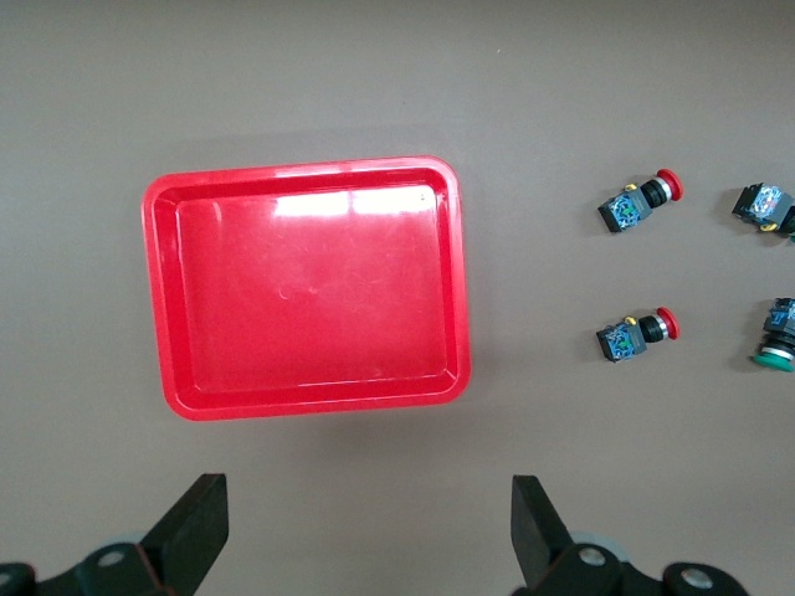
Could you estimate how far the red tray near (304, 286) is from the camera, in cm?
Approximately 53.8 centimeters.
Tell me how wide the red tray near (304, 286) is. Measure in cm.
Something like 33.5 centimeters.
